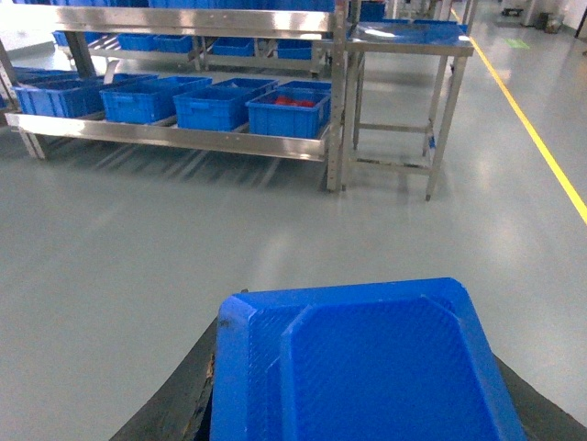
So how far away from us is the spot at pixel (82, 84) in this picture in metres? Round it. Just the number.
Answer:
2.2
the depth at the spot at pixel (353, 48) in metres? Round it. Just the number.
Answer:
1.7
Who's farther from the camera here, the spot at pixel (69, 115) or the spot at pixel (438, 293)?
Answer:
spot at pixel (69, 115)
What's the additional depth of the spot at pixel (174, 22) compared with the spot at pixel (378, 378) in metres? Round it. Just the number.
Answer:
1.5
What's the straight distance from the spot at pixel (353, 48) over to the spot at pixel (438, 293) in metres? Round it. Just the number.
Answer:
1.8
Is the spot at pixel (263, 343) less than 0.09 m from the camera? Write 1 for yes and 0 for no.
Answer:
1
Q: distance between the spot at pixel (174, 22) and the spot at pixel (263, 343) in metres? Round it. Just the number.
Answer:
1.9
